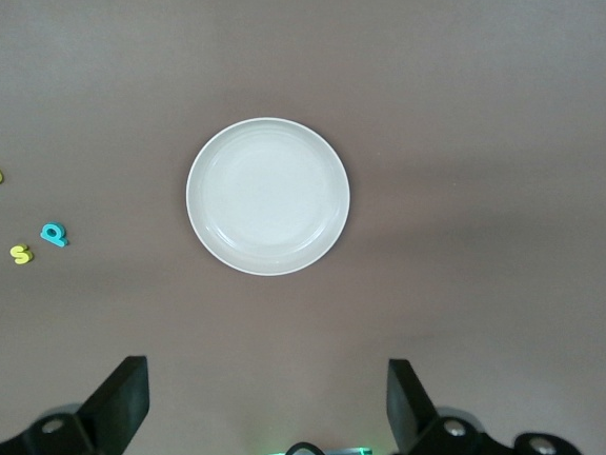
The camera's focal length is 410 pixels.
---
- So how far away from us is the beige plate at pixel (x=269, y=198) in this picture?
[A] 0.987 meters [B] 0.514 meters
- [B]
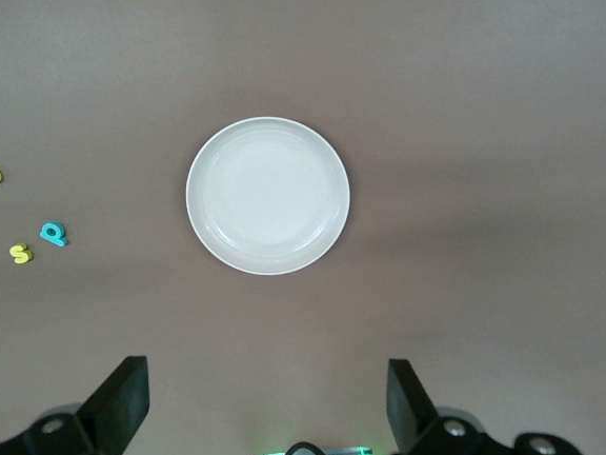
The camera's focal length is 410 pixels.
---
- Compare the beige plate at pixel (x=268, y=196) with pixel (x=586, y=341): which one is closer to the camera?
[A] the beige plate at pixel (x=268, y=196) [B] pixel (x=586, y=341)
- [A]
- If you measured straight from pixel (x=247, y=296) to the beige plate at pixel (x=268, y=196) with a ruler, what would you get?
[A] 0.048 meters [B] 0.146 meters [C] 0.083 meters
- [B]
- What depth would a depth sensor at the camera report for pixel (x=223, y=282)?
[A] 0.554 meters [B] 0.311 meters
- [A]
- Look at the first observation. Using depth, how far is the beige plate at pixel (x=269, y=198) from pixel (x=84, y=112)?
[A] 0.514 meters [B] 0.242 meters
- [B]
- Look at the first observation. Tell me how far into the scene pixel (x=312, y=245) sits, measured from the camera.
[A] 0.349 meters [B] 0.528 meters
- [B]
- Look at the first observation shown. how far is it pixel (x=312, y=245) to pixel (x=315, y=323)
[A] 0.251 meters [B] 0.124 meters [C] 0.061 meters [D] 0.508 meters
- [B]
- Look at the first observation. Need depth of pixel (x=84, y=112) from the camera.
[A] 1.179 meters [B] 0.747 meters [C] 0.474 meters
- [C]
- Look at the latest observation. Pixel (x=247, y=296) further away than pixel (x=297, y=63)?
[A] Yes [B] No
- [A]
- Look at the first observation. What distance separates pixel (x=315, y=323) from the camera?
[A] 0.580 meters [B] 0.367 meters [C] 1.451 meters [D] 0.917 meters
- [A]
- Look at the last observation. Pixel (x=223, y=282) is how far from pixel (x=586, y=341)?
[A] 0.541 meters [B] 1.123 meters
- [A]
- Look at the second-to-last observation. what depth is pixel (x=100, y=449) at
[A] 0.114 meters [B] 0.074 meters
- [A]
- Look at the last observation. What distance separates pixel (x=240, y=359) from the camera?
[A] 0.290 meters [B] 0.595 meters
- [B]
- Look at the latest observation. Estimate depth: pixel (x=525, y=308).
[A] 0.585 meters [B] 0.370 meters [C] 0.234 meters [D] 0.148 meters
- [A]
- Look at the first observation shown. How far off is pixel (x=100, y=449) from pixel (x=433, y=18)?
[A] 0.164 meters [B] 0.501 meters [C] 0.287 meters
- [B]
